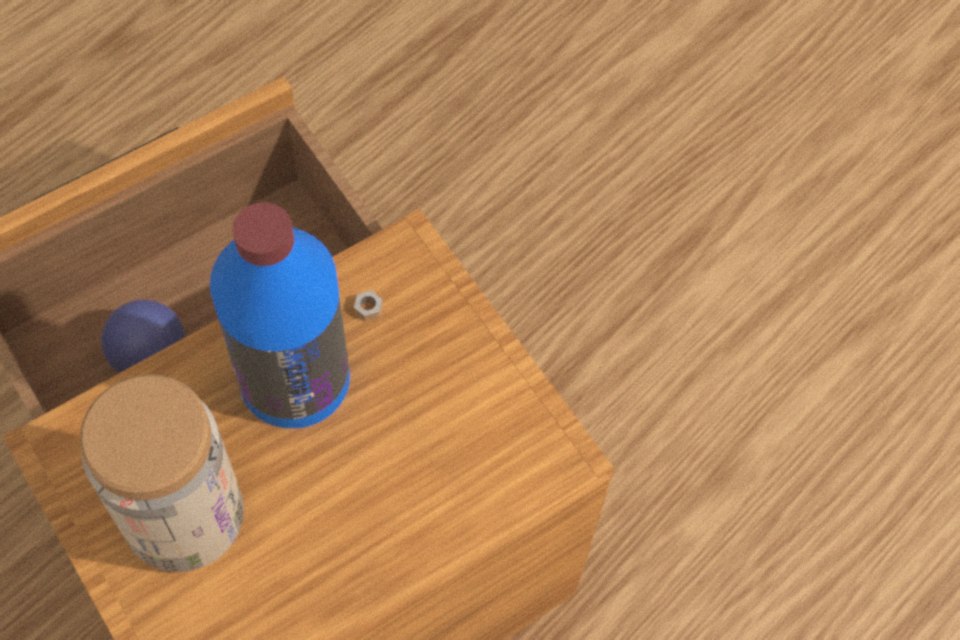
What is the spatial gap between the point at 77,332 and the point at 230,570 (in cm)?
27.7

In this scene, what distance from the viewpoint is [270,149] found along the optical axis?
102.0 centimetres

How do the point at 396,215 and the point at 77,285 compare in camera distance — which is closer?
the point at 77,285

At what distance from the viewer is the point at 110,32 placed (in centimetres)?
129.6

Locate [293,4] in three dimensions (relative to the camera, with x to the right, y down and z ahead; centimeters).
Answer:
(-17.4, -29.5, 131.7)

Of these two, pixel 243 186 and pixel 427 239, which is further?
pixel 243 186

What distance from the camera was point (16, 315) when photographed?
0.998m

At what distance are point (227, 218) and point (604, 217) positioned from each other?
0.339 metres

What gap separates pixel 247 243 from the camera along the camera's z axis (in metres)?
0.707

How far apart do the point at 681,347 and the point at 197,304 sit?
0.398 m

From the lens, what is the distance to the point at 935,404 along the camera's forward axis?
1.145m

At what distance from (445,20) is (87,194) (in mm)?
472

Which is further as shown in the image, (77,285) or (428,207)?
(428,207)

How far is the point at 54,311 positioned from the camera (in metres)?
1.016

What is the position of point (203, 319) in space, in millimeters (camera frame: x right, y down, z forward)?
(-199, 0, 1016)

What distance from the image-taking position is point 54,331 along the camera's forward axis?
3.309 ft

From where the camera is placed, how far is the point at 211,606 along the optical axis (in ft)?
2.640
